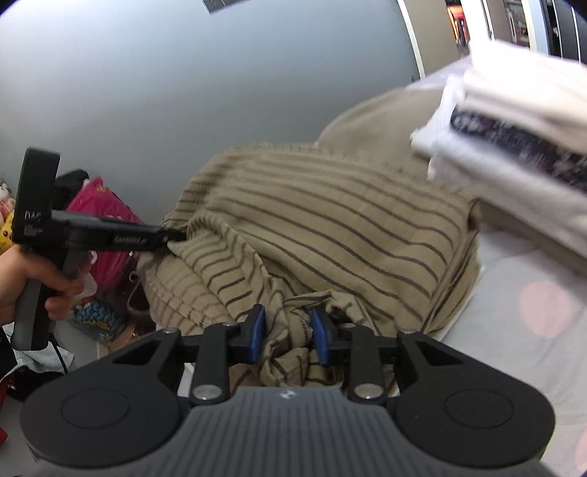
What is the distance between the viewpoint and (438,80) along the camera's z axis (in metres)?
0.656

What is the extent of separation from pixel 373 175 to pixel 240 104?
1.200 meters

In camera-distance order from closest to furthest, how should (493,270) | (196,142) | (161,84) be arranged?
1. (493,270)
2. (161,84)
3. (196,142)

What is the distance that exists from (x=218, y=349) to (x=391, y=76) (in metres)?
1.863

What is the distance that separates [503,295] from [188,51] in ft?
4.374

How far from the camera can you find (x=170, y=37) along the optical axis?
85.4 centimetres

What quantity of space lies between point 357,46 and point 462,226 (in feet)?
5.237

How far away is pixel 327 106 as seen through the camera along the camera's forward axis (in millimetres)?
1365

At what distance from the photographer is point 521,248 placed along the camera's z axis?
258 millimetres

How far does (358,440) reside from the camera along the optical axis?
40mm

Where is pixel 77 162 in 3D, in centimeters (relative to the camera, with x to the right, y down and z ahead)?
(-93.3, -37.3, 90.9)

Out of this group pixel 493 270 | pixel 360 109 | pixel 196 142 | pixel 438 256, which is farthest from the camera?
pixel 196 142

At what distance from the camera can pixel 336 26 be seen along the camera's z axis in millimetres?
1132

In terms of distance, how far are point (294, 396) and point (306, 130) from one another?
148.4cm

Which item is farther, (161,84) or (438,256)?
(161,84)

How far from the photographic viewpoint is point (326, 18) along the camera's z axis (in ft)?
3.560

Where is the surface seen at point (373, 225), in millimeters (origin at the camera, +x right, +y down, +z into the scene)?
(48, -12, 152)

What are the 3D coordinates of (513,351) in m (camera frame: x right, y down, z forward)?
(0.233, 0.109, 0.200)

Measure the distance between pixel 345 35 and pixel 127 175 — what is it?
1.343m

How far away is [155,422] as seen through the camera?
0.043m

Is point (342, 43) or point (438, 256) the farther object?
point (342, 43)

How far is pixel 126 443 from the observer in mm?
35
